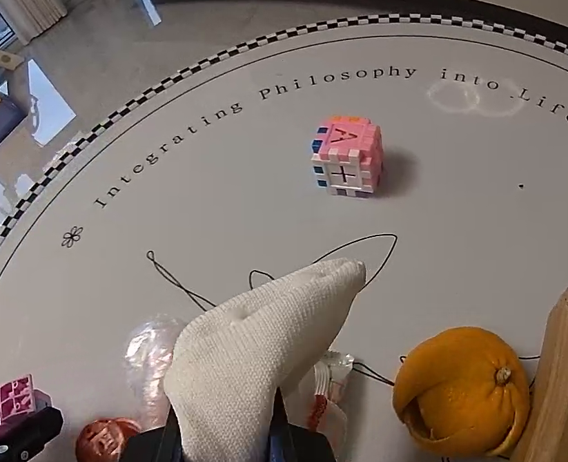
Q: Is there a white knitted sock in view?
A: Yes
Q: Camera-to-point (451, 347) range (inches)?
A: It's roughly 6.4 inches from the lens.
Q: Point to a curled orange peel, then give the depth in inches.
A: (462, 396), 5.7 inches
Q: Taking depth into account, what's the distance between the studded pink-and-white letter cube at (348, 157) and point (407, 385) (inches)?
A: About 5.7 inches, straight-line.
